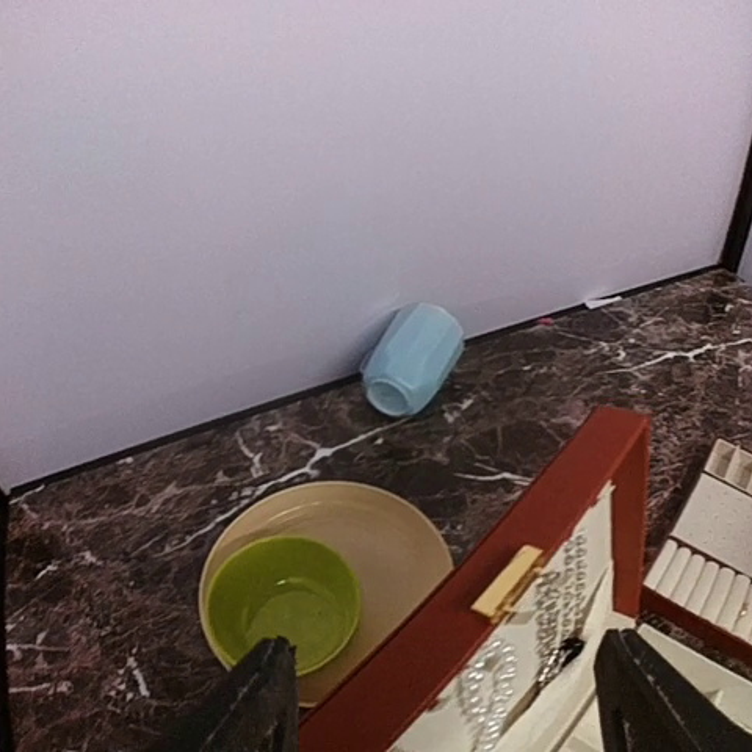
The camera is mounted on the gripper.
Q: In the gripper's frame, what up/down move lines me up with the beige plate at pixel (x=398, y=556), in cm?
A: Down 21.5 cm
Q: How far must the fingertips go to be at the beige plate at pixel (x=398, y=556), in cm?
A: About 34.0 cm
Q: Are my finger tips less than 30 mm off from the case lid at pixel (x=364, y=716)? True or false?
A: False
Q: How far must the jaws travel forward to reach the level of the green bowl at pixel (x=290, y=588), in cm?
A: About 22.1 cm
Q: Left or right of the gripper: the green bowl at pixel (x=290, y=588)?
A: Left
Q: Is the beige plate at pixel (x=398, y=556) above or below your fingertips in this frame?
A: Above
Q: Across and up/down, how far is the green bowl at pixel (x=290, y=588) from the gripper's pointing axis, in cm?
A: Left 11.6 cm, down 21.6 cm
